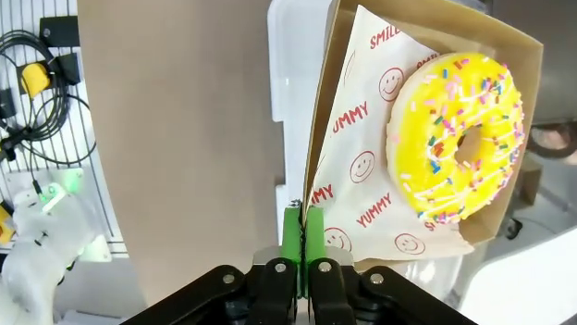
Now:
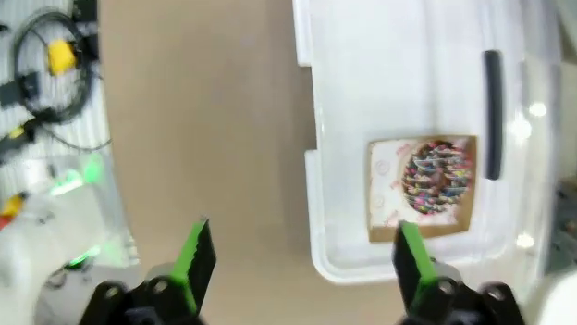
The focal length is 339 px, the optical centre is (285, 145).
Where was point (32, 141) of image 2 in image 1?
[11, 157]
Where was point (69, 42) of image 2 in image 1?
[42, 64]
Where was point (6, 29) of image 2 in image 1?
out of view
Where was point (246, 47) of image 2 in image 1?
[224, 102]
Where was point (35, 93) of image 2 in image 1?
[10, 111]
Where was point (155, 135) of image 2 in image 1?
[144, 172]
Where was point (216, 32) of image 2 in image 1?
[197, 87]
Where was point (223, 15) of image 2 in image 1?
[203, 72]
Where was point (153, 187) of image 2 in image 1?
[144, 212]
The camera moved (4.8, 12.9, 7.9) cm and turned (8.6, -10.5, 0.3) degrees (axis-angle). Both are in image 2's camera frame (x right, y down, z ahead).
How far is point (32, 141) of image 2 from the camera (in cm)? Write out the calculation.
In image 1: (11, 157)
Lens distortion: too large to triangulate
Depth by eye ≈ 56.2 cm
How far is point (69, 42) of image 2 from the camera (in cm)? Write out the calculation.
In image 1: (42, 64)
Lens distortion: too large to triangulate
Depth by eye ≈ 52.8 cm
